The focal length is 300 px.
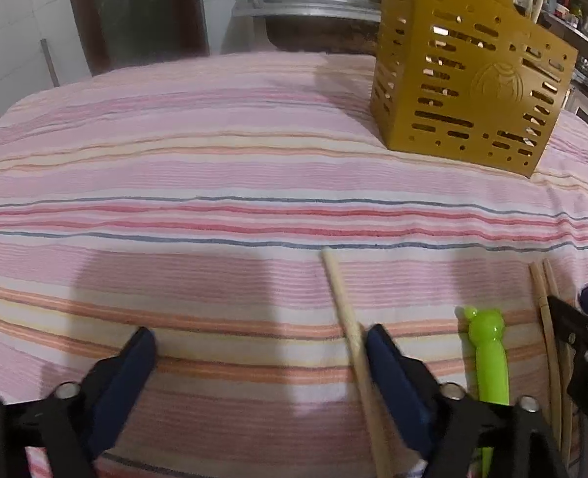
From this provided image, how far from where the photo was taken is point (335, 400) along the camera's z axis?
103 mm

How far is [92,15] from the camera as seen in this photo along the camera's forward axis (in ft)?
3.046

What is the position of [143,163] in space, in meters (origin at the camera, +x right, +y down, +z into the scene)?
(-0.100, -0.052, 0.182)

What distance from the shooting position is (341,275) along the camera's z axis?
13.8cm

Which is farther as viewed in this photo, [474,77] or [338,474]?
[474,77]

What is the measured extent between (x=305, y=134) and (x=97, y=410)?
0.200 meters

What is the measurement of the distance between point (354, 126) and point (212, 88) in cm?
13.9

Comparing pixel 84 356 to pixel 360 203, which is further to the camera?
pixel 360 203

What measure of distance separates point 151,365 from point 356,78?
1.014 ft

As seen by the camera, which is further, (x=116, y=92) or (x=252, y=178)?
(x=116, y=92)

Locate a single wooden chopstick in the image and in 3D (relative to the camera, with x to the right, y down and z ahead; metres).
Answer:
[349,326], at (0.024, 0.036, 0.123)

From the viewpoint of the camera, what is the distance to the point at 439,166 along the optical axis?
0.196 m

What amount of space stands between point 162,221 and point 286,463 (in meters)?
0.131

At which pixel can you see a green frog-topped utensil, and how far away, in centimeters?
(488, 360), 10.4 centimeters

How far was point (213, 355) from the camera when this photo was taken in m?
0.111

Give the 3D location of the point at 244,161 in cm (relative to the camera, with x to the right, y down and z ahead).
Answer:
(-3.1, -4.9, 18.6)

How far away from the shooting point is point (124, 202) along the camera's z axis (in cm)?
16.0

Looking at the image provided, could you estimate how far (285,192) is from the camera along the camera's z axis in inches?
6.68

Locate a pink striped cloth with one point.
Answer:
(210, 183)

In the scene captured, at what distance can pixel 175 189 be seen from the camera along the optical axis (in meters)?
0.168
